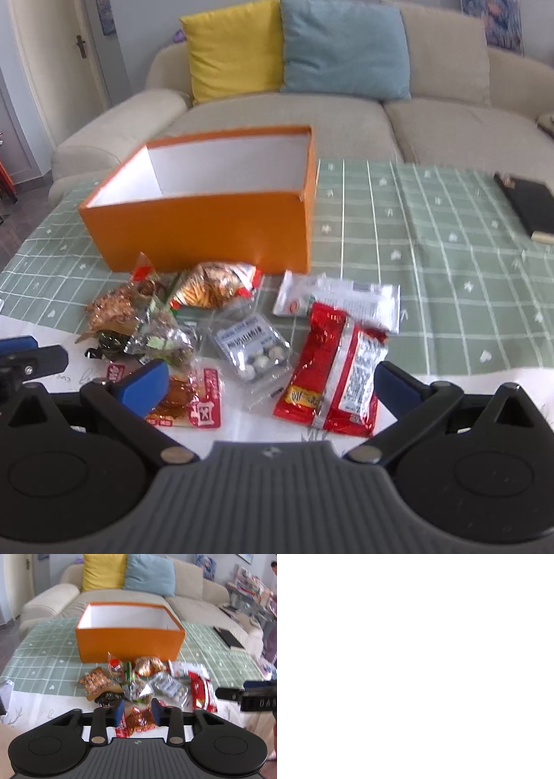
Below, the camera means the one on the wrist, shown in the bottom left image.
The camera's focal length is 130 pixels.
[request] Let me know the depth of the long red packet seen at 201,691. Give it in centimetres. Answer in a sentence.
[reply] The long red packet seen at 201,691 has a depth from the camera of 31.2 cm.
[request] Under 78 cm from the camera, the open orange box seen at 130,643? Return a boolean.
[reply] true
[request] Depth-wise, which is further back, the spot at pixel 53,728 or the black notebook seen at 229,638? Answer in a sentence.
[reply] Between the spot at pixel 53,728 and the black notebook seen at 229,638, the one lying at greater depth is the black notebook seen at 229,638.
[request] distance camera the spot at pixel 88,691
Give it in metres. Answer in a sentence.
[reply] The spot at pixel 88,691 is at a depth of 0.288 m.
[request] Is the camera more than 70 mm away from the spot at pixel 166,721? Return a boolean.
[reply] true
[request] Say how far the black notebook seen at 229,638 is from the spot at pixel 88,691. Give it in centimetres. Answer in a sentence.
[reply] A string stretched from the black notebook seen at 229,638 to the spot at pixel 88,691 would measure 74.7 cm.
